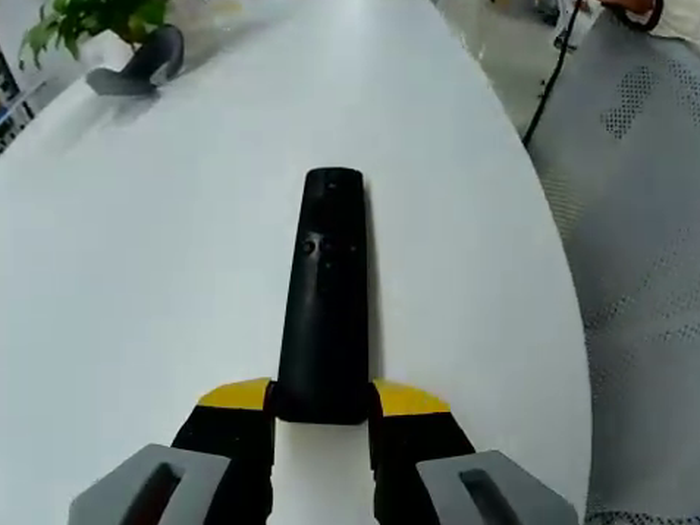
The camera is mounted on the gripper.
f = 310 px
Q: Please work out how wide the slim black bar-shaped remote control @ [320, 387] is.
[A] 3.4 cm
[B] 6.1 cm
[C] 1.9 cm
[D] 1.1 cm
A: A
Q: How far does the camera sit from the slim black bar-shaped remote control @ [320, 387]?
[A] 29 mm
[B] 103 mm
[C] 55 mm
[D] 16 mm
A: B
